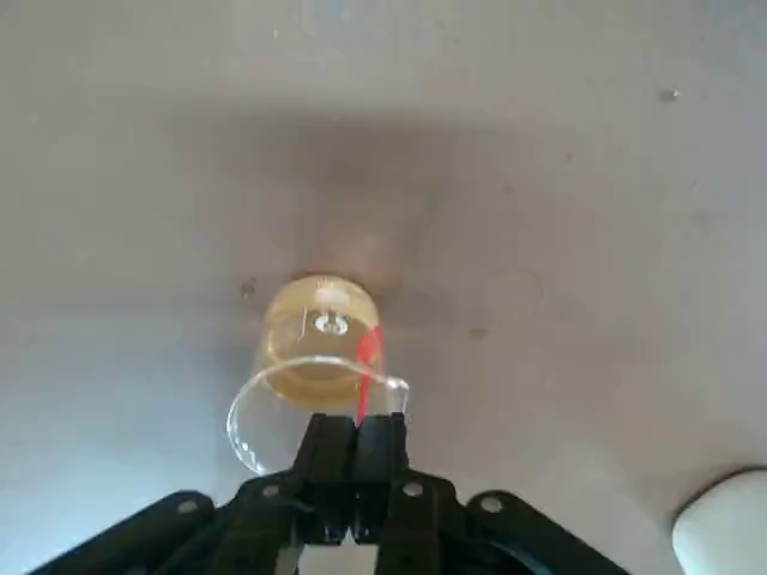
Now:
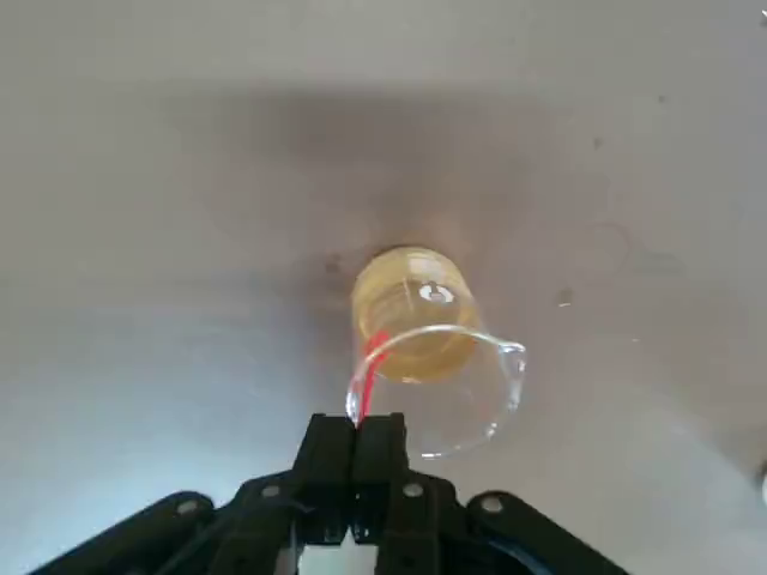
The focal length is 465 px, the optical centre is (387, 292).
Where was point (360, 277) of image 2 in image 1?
[272, 301]
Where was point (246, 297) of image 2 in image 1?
[159, 312]
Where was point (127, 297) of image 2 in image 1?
[36, 302]
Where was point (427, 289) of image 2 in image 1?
[324, 319]
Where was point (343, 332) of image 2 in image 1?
[257, 353]
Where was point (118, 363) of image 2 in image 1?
[23, 368]
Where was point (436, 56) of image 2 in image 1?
[353, 95]
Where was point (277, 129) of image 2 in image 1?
[195, 151]
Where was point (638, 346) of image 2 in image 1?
[551, 388]
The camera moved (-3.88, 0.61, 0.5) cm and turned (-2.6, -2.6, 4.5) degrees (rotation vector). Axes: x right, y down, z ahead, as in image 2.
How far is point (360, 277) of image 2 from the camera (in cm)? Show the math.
In image 1: (272, 301)
Lens distortion: small
With the camera's turn undone = (272, 301) rotated by (2.6, 2.6, -4.5) degrees = (294, 288)
Parallax in x = 294 − 360 = -66 px
Pixels from centre = 294 − 387 = -93 px
Depth = (focal length × move right − pixels from centre × move ahead) / parallax = (465 × (-3.88) − (-93) × 0.5) / (-66) = (-1804.2 − (-46.5)) / (-66) = -1757.7 / (-66) = 26.6 cm
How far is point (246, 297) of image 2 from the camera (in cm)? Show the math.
In image 1: (159, 312)
Lens distortion: small
With the camera's turn undone = (159, 312) rotated by (2.6, 2.6, -4.5) degrees = (186, 307)
Parallax in x = 186 − 246 = -60 px
Pixels from centre = 186 − 387 = -201 px
Depth = (focal length × move right − pixels from centre × move ahead) / parallax = (465 × (-3.88) − (-201) × 0.5) / (-60) = (-1804.2 − (-100.5)) / (-60) = -1703.7 / (-60) = 28.4 cm
